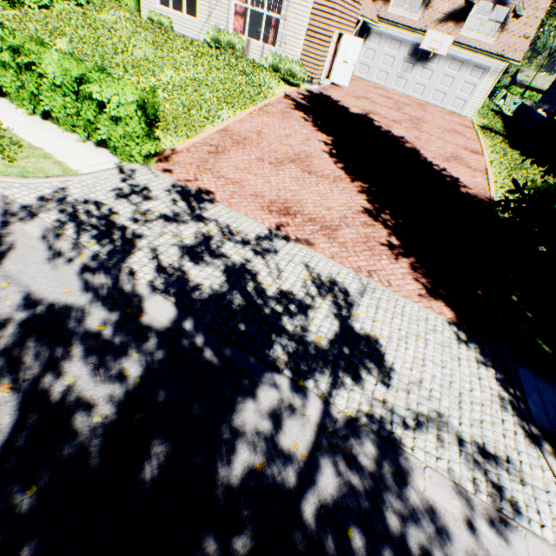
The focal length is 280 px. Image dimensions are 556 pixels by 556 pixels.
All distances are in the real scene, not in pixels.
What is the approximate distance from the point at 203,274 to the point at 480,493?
5.37 metres

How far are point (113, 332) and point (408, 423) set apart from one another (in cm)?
467

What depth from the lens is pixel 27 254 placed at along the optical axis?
189 inches

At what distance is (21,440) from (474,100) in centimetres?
2707

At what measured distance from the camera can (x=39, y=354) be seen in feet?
12.2

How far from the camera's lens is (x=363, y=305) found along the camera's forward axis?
5836mm

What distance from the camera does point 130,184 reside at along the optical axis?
689 centimetres

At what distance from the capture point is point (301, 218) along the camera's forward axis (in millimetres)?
7586

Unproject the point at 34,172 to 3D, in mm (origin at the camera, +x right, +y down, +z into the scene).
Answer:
(-5499, -2382, 6273)

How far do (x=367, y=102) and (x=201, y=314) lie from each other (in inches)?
661

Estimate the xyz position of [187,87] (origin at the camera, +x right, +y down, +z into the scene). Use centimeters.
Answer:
(-381, -800, 1166)

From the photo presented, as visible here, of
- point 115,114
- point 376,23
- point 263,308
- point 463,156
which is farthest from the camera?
point 376,23

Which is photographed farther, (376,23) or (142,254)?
(376,23)

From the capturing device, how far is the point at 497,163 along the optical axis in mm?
13117

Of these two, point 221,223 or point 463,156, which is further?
point 463,156

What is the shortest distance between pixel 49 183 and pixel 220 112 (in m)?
7.03

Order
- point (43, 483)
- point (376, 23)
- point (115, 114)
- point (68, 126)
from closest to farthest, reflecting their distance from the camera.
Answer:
point (43, 483) → point (115, 114) → point (68, 126) → point (376, 23)

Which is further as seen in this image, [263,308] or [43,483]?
[263,308]

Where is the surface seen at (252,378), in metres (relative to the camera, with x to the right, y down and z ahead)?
(-0.38, 1.51, 4.18)

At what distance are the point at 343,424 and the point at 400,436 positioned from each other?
0.88m

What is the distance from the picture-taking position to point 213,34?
14625mm

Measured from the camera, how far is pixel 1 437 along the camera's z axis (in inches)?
120

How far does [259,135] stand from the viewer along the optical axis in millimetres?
10258
